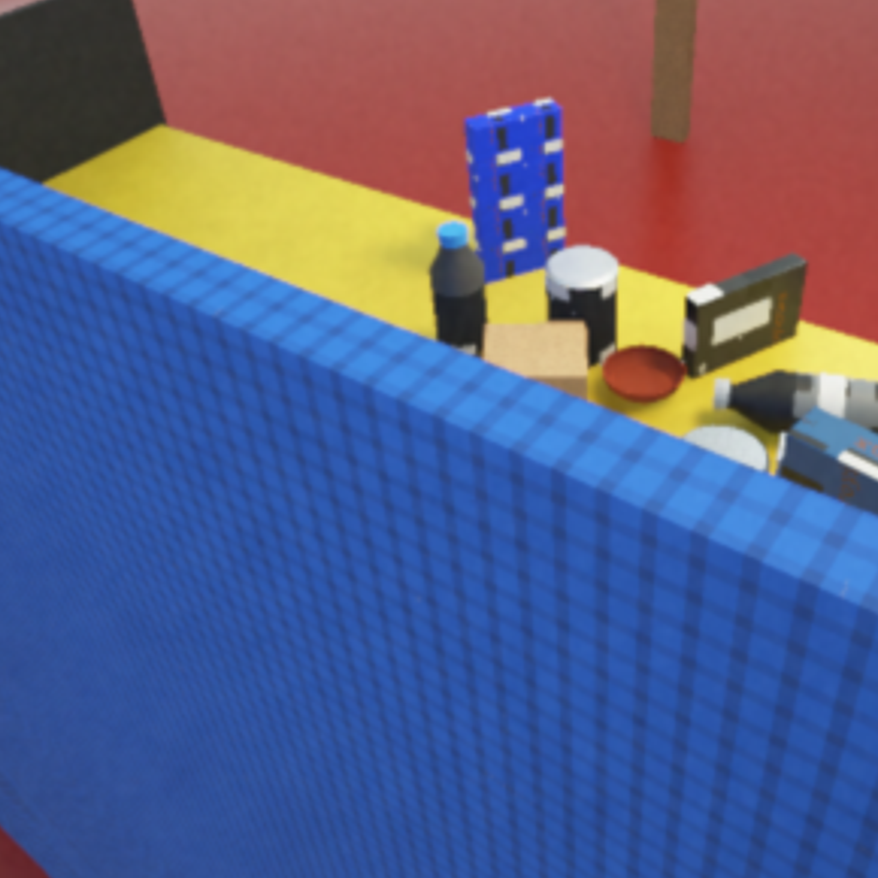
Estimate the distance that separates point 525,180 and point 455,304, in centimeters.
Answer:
~19.9 centimetres
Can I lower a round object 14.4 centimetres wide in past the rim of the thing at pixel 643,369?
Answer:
No
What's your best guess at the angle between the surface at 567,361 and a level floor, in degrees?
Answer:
~2 deg
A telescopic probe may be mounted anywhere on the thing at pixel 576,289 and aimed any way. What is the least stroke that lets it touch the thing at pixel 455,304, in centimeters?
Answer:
~6.2 centimetres
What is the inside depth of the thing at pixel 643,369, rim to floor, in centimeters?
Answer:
~2.0 centimetres
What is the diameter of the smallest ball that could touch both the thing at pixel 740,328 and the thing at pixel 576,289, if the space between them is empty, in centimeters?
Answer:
~7.0 centimetres
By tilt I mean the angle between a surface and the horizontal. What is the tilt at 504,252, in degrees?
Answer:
~90 deg
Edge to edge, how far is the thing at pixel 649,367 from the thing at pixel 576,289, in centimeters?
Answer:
~1.2 centimetres
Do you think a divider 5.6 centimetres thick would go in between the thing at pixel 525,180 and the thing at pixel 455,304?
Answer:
Yes
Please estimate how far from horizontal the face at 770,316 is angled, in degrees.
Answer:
~90 deg
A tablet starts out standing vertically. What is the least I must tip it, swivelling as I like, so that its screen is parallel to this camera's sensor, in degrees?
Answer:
~42 deg
